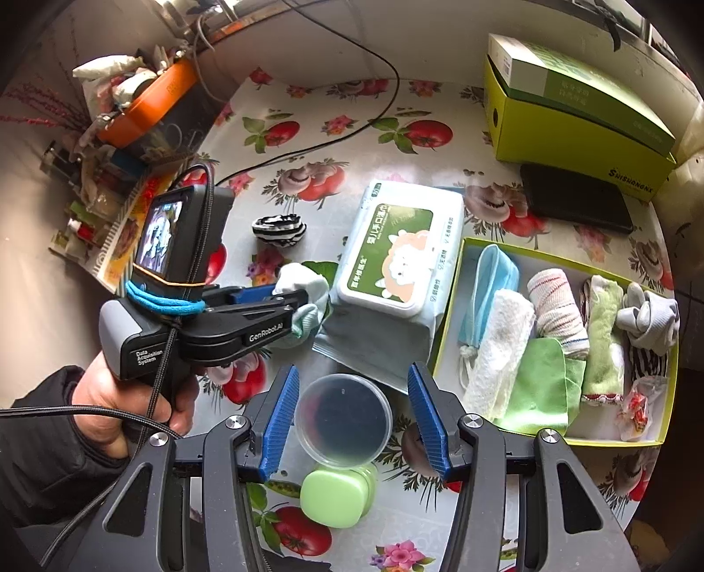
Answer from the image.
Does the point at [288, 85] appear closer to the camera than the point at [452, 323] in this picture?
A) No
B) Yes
A
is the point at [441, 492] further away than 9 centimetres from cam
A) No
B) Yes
B
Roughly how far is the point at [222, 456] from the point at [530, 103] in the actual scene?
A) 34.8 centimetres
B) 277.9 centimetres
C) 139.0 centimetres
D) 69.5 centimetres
A
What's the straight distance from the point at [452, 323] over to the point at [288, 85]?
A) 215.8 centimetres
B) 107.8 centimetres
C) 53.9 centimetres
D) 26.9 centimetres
C
